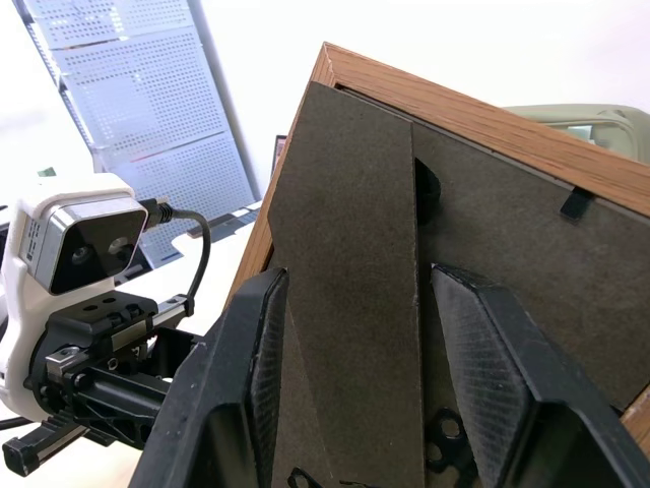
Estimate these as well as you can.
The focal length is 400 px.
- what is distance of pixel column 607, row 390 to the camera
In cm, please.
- approx. 8 centimetres
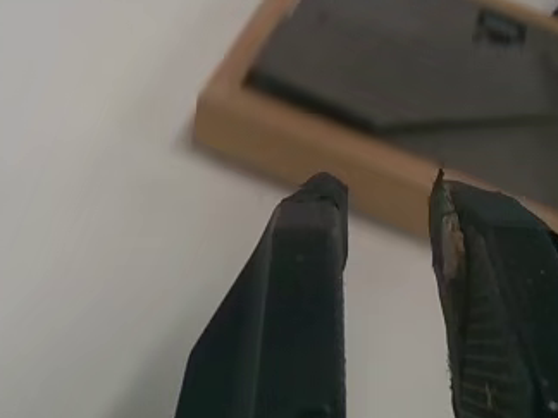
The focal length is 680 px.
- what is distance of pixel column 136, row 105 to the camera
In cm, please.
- approx. 22 centimetres
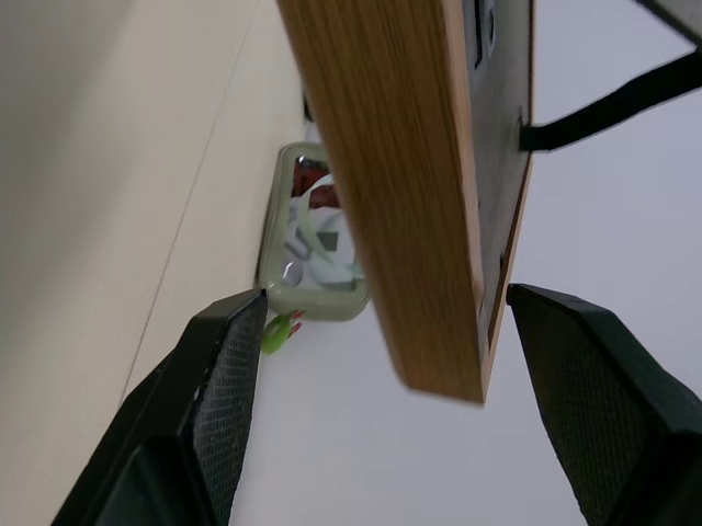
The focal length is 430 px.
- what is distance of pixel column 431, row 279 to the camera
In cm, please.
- approx. 10 centimetres
